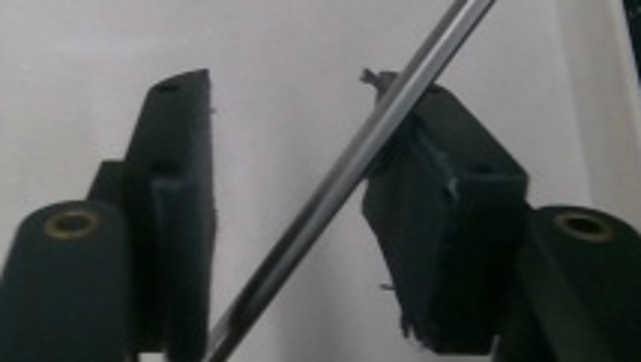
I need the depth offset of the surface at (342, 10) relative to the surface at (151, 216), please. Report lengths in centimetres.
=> 8.7 cm.
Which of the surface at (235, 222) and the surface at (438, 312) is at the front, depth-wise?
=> The surface at (438, 312).
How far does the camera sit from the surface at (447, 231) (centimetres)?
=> 8.2 cm.
